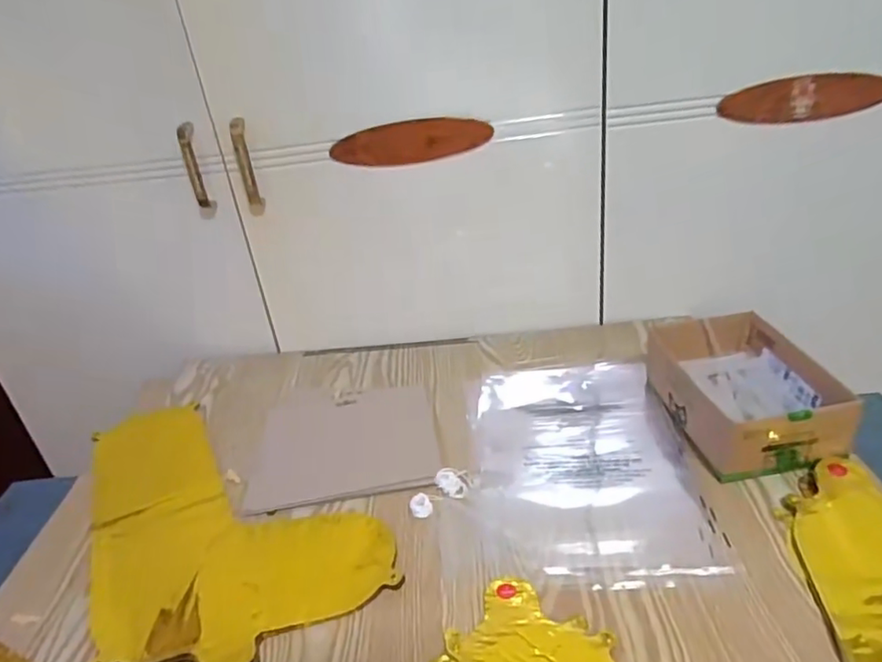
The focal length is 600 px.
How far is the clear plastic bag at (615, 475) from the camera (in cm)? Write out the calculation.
Edge pixels: (467, 502), (700, 502)
Real span ≈ 23.6 cm
Span in pixels = 700 - 467 = 233 px
Distance = focal length * real span / span in pixels = 600 * 23.6 / 233 = 60.8 cm
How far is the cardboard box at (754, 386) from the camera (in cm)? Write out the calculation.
Edge pixels: (658, 397), (857, 397)
Real span ≈ 20.4 cm
Span in pixels = 857 - 658 = 199 px
Distance = focal length * real span / span in pixels = 600 * 20.4 / 199 = 61.5 cm
